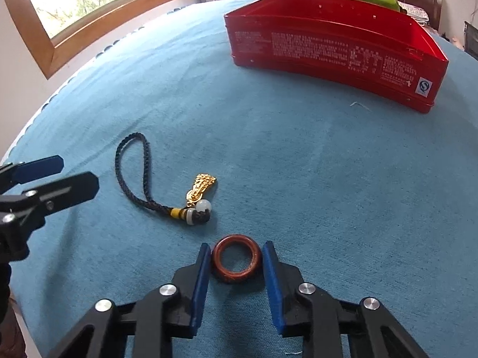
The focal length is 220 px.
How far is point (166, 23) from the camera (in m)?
0.477
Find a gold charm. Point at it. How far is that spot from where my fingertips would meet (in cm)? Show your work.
Where the fingertips would meet: pixel (237, 253), depth ~ 12.9 cm
Gold charm: pixel (203, 180), depth ~ 15.5 cm
Forward = object depth - fingertip depth = 15.5 - 12.9 = 2.6 cm
Right of the fingertips ~ -2.4 cm
Down from the fingertips ~ -4.5 cm
Distance = sqrt(forward**2 + right**2 + down**2) = sqrt(2.6**2 + (-2.4)**2 + (-4.5)**2) = 5.7 cm
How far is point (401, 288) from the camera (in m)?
0.094
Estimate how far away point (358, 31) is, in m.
0.132
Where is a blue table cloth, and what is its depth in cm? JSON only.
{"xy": [388, 201], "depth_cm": 12.2}
